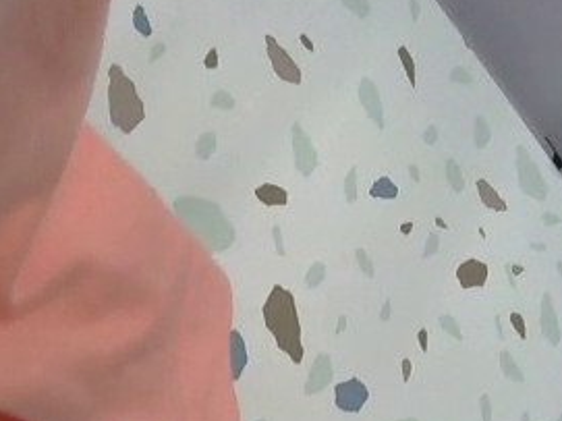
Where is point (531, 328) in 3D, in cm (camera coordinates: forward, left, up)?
(35.9, -11.1, -5.3)

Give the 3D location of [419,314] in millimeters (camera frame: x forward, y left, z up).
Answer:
(316, -54, -41)

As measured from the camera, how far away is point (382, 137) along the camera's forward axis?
1.100 ft

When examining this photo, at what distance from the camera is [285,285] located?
27.8cm

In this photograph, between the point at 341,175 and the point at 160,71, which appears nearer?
the point at 160,71

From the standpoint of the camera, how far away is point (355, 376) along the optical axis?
0.934 feet

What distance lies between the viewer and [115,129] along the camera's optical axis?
0.839 feet

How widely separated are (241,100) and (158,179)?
5.1 centimetres

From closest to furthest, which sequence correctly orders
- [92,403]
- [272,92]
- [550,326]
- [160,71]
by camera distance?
[92,403], [160,71], [272,92], [550,326]

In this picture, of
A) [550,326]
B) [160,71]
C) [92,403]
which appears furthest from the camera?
[550,326]

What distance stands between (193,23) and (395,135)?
9.8cm

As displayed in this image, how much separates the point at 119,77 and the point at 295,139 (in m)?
0.07

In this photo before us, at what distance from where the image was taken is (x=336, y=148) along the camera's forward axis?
317 millimetres

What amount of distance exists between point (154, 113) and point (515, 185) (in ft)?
0.63

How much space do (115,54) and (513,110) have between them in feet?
0.70

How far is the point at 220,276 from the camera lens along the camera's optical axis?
9.85 inches

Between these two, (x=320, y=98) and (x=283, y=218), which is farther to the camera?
(x=320, y=98)

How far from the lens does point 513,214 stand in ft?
1.23

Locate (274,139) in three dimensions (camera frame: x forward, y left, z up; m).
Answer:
(0.297, 0.003, 0.025)

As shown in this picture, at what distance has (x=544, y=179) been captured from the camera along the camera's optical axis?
0.40 m

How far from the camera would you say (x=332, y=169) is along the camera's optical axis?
312 mm
